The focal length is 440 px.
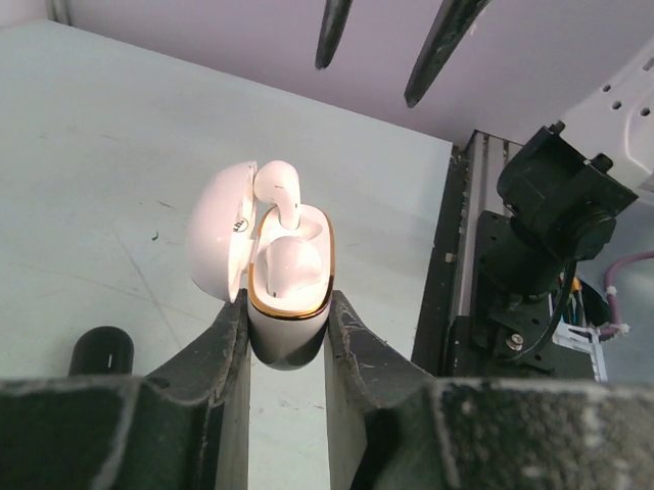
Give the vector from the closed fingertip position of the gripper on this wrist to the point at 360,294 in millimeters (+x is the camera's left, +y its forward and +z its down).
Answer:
(-41, 251, 27)

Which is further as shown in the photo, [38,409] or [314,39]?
[314,39]

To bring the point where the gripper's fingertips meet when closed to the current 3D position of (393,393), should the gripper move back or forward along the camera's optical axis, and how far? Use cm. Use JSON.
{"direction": "back", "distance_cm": 8.1}

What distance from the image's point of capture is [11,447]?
0.030m

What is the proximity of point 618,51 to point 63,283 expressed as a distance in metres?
0.672

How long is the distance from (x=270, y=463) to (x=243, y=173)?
227 mm

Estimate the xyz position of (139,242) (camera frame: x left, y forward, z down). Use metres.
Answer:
(0.172, 0.392, -0.002)

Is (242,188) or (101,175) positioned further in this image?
(101,175)

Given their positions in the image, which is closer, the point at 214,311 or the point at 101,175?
the point at 214,311

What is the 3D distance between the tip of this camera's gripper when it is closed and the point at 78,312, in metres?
0.258

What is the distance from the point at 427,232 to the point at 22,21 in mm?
731

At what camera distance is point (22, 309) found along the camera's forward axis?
0.321m

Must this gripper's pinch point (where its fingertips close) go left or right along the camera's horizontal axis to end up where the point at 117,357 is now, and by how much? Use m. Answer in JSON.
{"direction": "left", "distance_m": 0.129}

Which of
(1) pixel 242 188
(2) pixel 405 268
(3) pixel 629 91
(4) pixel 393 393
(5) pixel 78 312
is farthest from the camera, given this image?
(2) pixel 405 268

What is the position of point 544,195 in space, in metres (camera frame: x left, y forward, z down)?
(-0.164, 0.341, -0.037)

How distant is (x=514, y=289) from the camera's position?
0.407m

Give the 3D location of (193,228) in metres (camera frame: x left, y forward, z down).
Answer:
(0.032, 0.104, -0.004)

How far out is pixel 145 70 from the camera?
2.083 ft

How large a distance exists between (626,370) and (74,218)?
51.4 centimetres

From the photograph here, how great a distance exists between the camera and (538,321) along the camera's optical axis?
1.314ft

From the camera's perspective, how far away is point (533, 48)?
22.95 inches

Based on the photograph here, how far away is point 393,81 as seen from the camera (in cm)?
65.2

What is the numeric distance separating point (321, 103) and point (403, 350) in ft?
1.386

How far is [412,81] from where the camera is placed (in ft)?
0.512

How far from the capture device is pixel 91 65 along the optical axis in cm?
61.6

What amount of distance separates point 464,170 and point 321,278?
549 millimetres

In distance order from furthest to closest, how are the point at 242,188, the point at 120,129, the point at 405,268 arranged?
1. the point at 120,129
2. the point at 405,268
3. the point at 242,188
